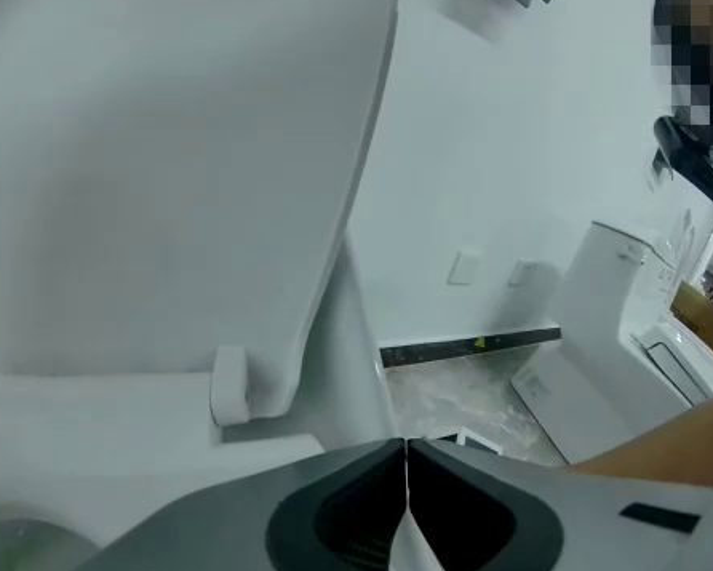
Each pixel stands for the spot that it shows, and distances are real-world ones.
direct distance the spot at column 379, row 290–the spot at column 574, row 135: 27 inches
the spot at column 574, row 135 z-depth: 17 inches
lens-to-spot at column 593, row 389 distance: 16 inches
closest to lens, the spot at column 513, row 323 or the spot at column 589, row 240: the spot at column 589, row 240
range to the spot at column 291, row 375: 5 inches
